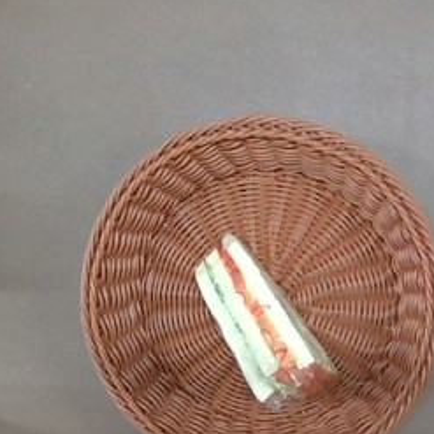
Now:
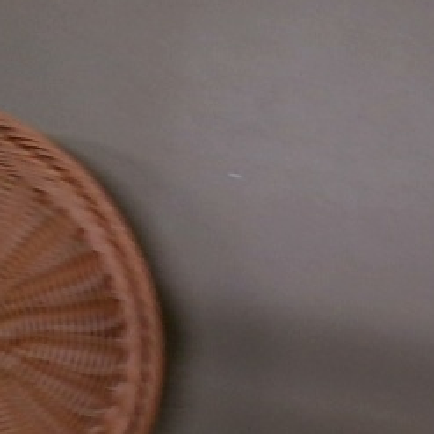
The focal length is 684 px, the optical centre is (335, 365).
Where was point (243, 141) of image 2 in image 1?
out of view
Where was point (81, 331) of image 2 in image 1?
[361, 286]
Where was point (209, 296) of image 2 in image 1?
out of view
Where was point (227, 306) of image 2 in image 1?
out of view
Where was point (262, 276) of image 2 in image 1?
out of view
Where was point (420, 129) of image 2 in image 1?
out of view
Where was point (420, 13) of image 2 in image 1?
out of view
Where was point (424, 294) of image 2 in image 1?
out of view
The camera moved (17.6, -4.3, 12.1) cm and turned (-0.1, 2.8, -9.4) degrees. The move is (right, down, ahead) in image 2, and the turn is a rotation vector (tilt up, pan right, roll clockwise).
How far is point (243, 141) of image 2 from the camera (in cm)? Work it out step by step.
In image 1: out of view, so can't triangulate
Depth by eye ~ 44.2 cm
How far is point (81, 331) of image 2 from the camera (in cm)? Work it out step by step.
In image 1: (361, 286)
Lens distortion: small
With the camera's turn undone = (361, 286) rotated by (0.1, -2.8, 9.4) degrees = (340, 287)
Disparity in x = 340 - 81 = 259 px
Pixels from centre = 340 - 335 = 5 px
Depth = (focal length * move right - pixels from centre * move ahead) / disparity = (684 * 17.6 - 5 * 12.1) / 259 = (12038.4 - 60.5) / 259 = 11977.9 / 259 = 46.2 cm
